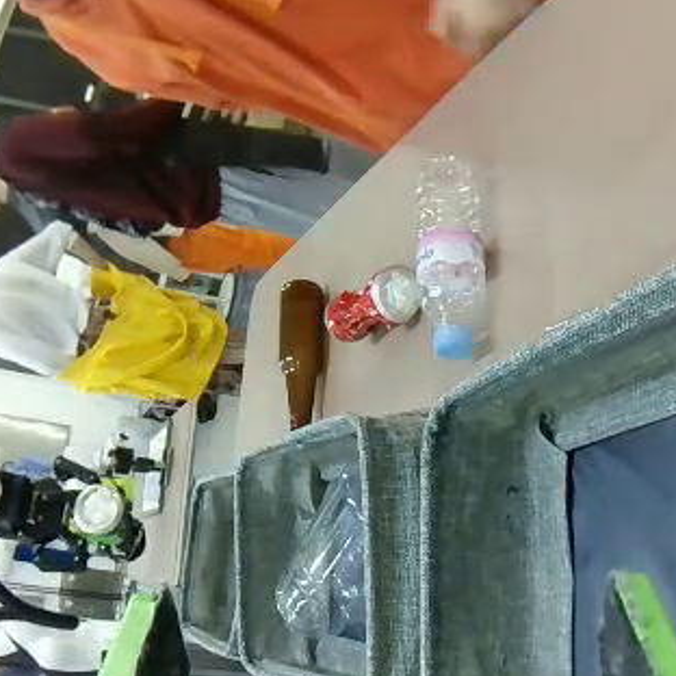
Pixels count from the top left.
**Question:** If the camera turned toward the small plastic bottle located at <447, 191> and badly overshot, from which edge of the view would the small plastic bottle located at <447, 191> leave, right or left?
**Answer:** Left

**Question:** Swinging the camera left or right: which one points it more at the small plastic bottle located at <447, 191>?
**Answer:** Right

